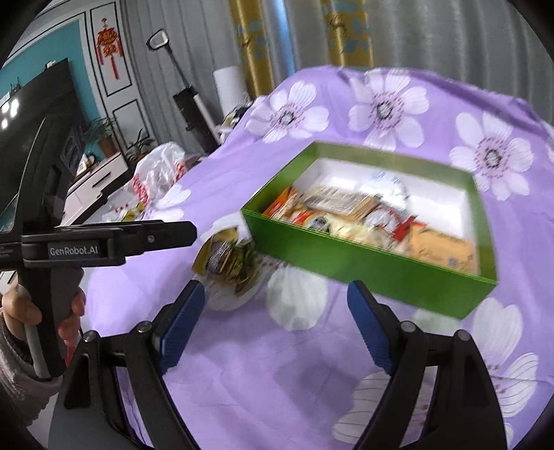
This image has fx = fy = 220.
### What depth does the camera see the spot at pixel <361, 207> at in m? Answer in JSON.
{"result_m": 0.239}

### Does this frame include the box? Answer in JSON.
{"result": true}

